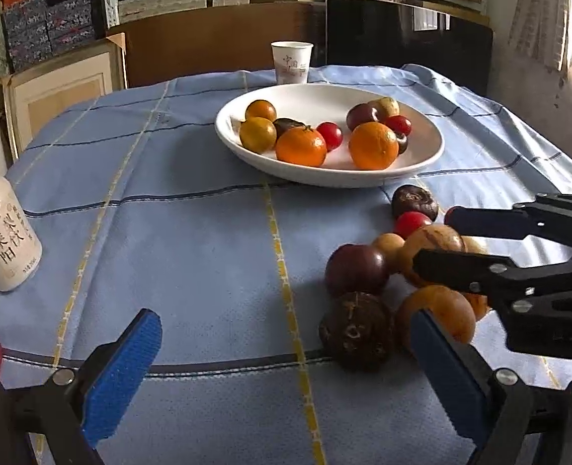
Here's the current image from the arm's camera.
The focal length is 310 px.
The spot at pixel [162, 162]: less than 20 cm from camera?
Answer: No
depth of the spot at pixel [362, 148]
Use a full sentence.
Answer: The spot at pixel [362, 148] lies at roughly 27 cm from the camera.
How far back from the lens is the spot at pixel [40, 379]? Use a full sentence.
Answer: The estimated depth of the spot at pixel [40, 379] from the camera is 13 cm.
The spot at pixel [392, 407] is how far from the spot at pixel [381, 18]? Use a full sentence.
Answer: The spot at pixel [381, 18] and the spot at pixel [392, 407] sit about 143 cm from each other.
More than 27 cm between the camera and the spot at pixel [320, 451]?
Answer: No
